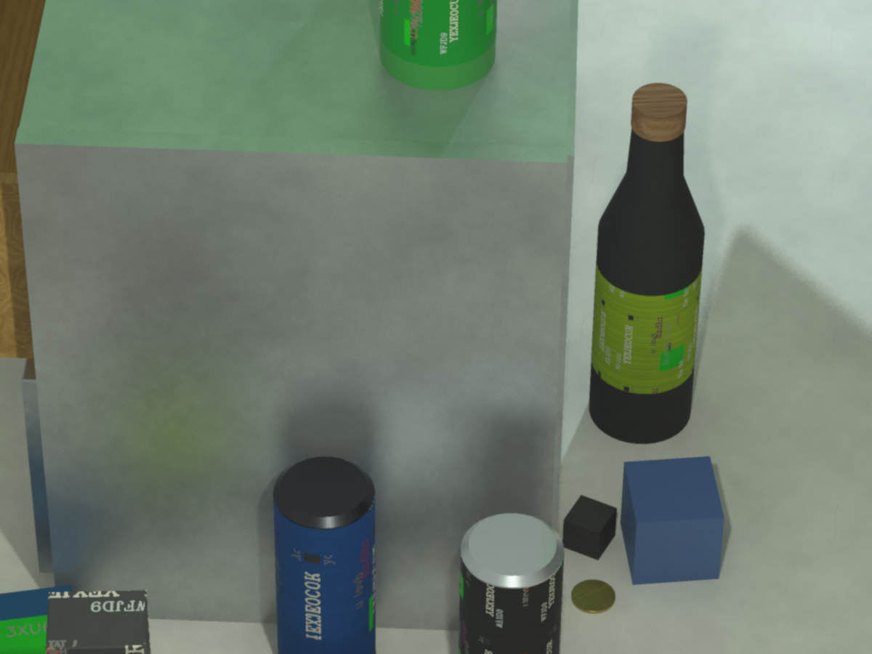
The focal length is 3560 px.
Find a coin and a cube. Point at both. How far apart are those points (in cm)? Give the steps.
Coin: pixel (593, 596), depth ≈ 197.5 cm
Cube: pixel (671, 520), depth ≈ 195.4 cm
Offset across the image ≈ 6.0 cm
Depth offset = 197.5 − 195.4 = 2.1 cm
Straight-line distance = √(offset across the image² + depth offset²) = √(6.0² + 2.1²) = 6.4 cm
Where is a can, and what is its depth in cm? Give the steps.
Pixel: (325, 558)
Edge pixels: (275, 555), (375, 555)
Apparent size = 375 − 275 = 100 px
Physical size ≈ 5.3 cm
Distance from the camera = focal length × physical size / apparent size = 3560 × 5.3 / 100 = 188.7 cm
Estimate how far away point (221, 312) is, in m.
1.81
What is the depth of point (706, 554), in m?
1.97
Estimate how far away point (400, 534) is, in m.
1.91
